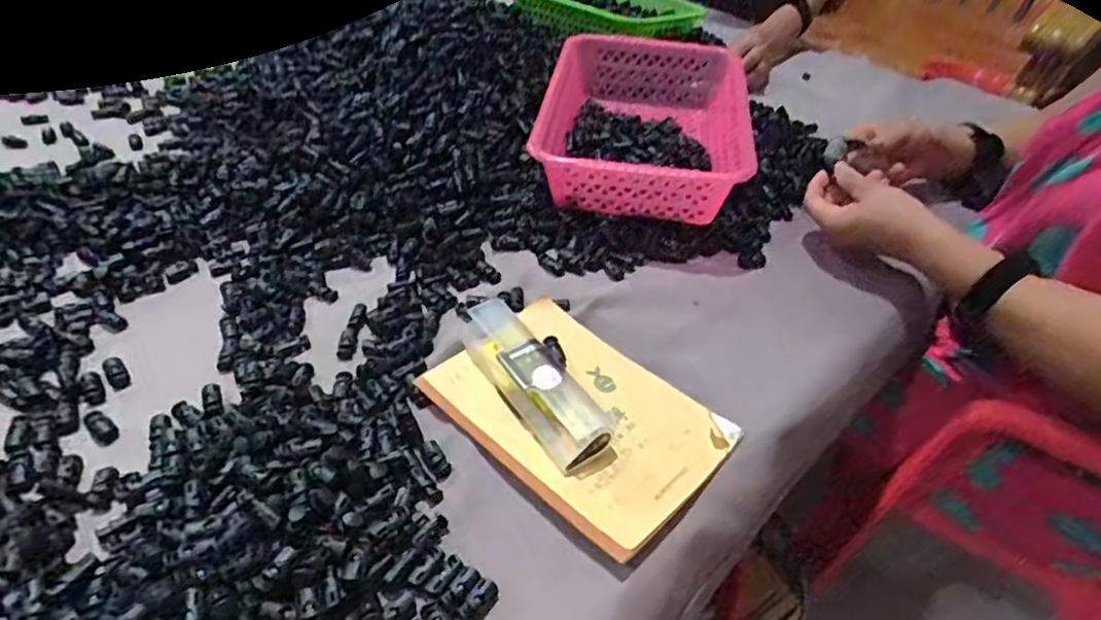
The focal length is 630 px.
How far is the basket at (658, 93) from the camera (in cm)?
70.5
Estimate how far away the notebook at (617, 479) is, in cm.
48.4
